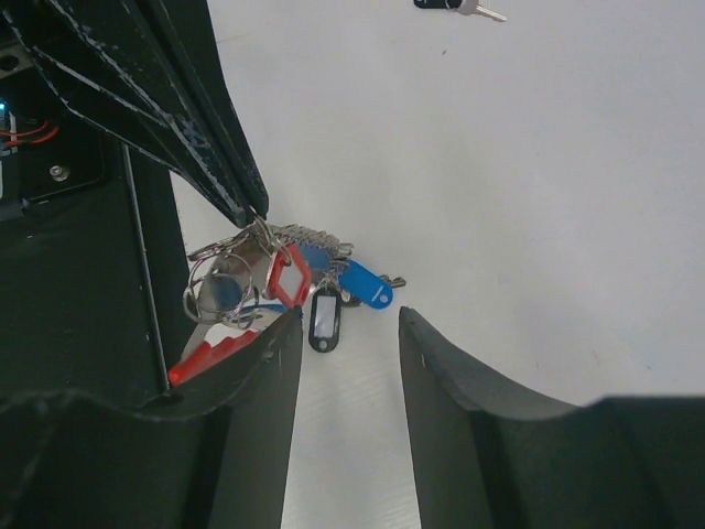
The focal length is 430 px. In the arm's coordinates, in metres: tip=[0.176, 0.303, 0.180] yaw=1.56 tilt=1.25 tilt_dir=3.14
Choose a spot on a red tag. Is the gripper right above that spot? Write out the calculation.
Red tag: pixel (290, 280)
Spot straight below the gripper: (355, 380)
Gap right in the image ≈ -0.024 m
Gap up in the image ≈ 0.022 m
Image right, in the arm's axes = (cos(yaw), sin(yaw)) = (cos(1.56), sin(1.56)) = (0.011, 1.000)
Image up, in the arm's axes = (-sin(yaw), cos(yaw)) = (-1.000, 0.011)
Move = gap right × image right + gap up × image up = -0.024 × (0.011, 1.000) + 0.022 × (-1.000, 0.011) = (-0.022, -0.024) m
Target = tip + move = (0.176, 0.303) + (-0.022, -0.024) = (0.154, 0.279) m
Length of the move = √((-0.022)² + (-0.024)²) = 0.033 m
Lined up (within 0.02 m)? 0.033 ≥ 0.02, so no
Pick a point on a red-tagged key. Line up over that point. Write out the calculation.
Red-tagged key: pixel (206, 355)
Spot straight below the gripper: (355, 380)
Gap right in the image ≈ -0.059 m
Gap up in the image ≈ -0.007 m (measured in the arm's xy plane; from this camera angle, the point appears above the landing spot)
Image right, in the arm's axes = (cos(yaw), sin(yaw)) = (cos(1.56), sin(1.56)) = (0.011, 1.000)
Image up, in the arm's axes = (-sin(yaw), cos(yaw)) = (-1.000, 0.011)
Move = gap right × image right + gap up × image up = -0.059 × (0.011, 1.000) + (-0.007) × (-1.000, 0.011) = (0.006, -0.059) m
Target = tip + move = (0.176, 0.303) + (0.006, -0.059) = (0.182, 0.244) m
Length of the move = √(0.006² + (-0.059)²) = 0.059 m
Lined up before the move (within 0.02 m)? 0.059 ≥ 0.02, so no
